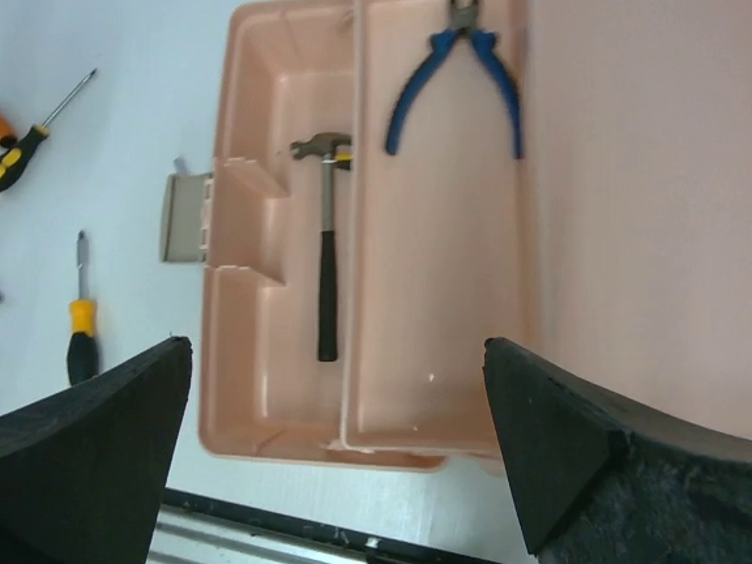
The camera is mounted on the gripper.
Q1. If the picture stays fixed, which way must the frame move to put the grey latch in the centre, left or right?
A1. left

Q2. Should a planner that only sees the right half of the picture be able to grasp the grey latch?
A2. no

